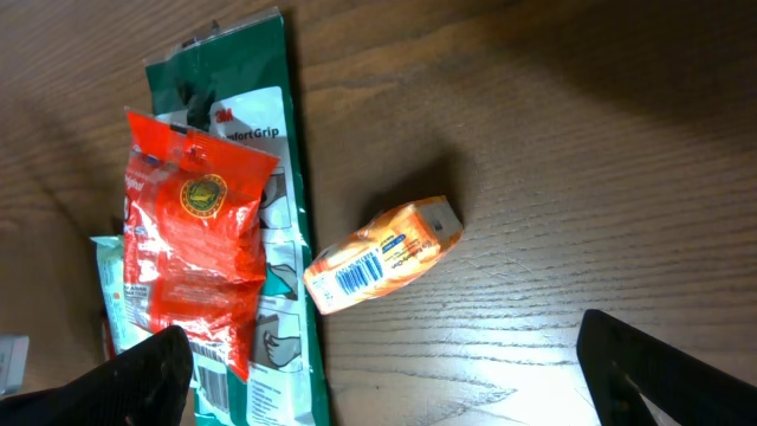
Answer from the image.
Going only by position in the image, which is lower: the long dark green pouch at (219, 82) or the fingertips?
the fingertips
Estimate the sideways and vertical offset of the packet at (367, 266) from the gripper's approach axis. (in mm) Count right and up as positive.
[-4, -26]
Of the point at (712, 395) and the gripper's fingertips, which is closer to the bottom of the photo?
the point at (712, 395)
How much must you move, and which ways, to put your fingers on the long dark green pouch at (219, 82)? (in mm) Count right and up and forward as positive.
[-105, +44, +194]
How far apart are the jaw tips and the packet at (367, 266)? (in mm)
84
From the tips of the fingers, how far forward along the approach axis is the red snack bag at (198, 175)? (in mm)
140
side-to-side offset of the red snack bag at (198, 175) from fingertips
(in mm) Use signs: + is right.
-104
